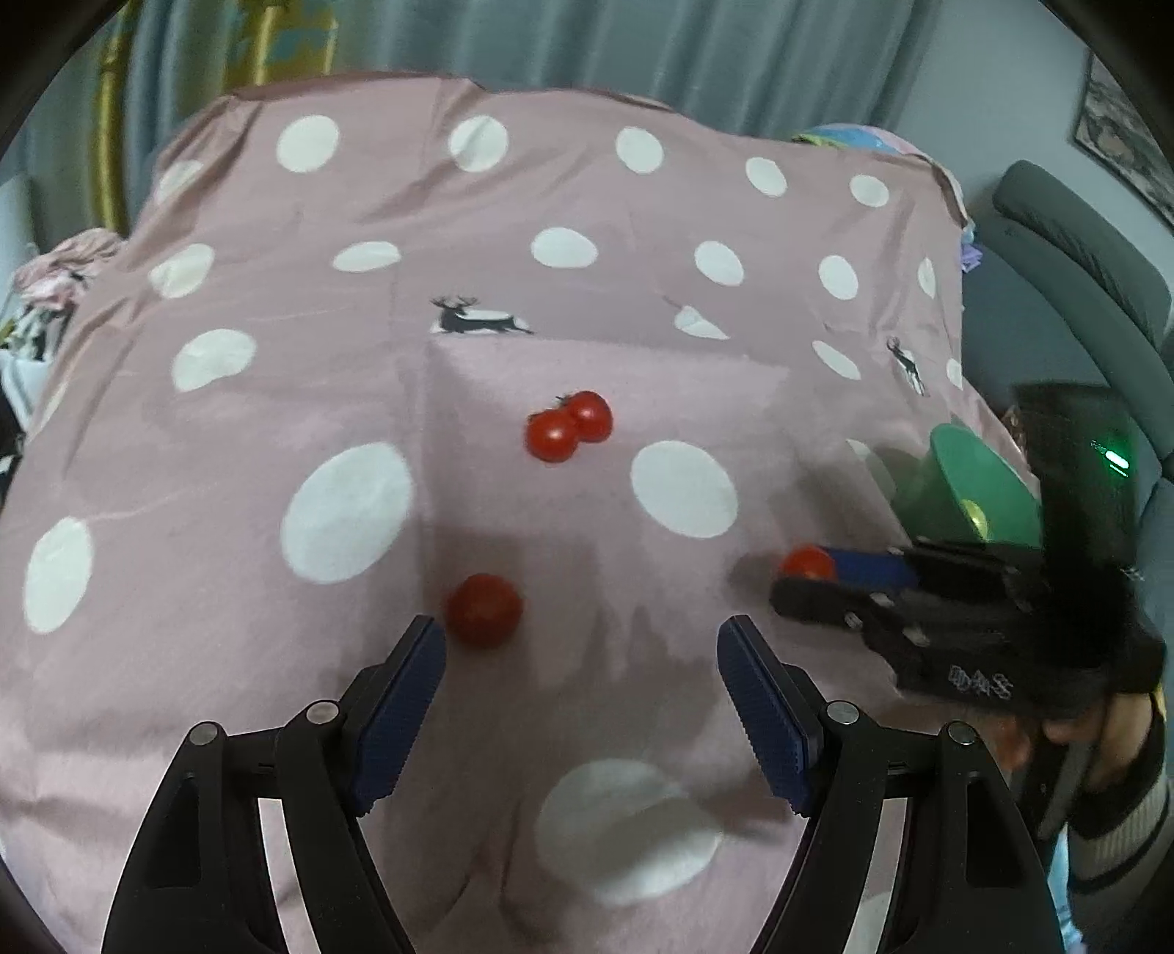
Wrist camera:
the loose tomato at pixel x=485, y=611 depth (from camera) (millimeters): 164
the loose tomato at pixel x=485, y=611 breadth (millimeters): 31
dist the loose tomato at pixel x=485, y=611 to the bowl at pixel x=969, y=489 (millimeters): 407
